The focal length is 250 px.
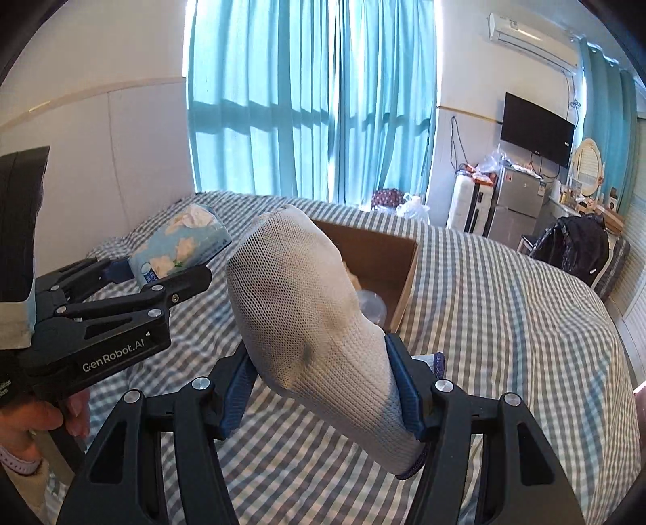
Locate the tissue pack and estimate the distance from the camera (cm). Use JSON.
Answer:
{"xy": [182, 246], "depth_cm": 13.8}

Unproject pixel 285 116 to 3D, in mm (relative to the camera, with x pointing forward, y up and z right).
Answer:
(1322, 965, -232)

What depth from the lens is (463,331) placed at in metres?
0.35

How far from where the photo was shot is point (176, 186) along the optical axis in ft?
2.54

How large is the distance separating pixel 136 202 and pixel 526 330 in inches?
42.46

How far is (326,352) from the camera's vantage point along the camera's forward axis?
88mm

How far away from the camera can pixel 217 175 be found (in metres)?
1.06

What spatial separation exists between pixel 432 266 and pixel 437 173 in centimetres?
181.9

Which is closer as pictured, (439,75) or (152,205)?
(152,205)

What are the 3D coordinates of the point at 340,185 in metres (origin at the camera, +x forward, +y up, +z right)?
(2.371, 0.851, 0.176)

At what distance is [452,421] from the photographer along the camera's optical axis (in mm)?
55

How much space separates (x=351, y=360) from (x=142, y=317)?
92 millimetres

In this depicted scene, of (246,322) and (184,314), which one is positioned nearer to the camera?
(246,322)

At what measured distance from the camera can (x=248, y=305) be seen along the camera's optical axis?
0.09 metres

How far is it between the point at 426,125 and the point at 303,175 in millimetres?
1213

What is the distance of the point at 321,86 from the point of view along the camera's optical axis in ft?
5.36

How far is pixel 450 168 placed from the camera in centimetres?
181.8

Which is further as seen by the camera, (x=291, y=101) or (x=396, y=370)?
(x=291, y=101)

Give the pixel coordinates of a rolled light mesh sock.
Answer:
(299, 307)
